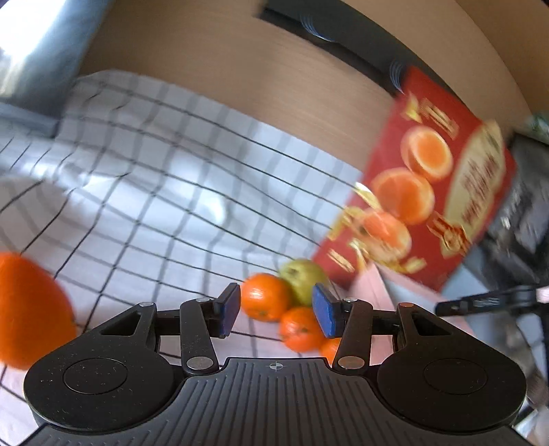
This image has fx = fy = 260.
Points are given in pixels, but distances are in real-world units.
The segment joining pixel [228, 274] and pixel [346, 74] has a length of 12.7 inches.
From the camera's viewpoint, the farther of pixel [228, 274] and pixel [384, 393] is pixel [228, 274].
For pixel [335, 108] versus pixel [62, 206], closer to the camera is pixel [62, 206].
